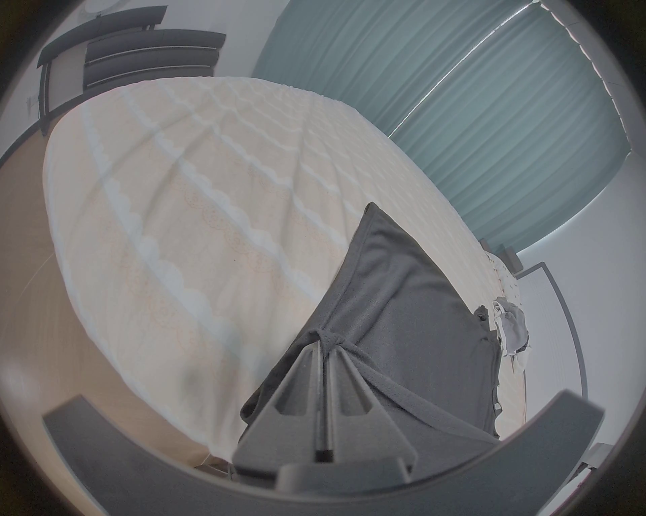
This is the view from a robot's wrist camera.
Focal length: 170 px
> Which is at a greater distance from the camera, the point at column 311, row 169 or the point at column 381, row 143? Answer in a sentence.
The point at column 381, row 143 is further away.
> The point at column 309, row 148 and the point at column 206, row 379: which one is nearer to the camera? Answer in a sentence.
That would be the point at column 206, row 379.
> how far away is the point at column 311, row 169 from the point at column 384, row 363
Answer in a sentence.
The distance is about 27.3 cm.
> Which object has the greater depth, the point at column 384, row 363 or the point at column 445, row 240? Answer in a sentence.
My answer is the point at column 445, row 240.
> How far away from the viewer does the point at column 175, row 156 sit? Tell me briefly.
Close to 13.4 cm.
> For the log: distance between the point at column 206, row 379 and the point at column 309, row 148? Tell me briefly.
Close to 34.9 cm.
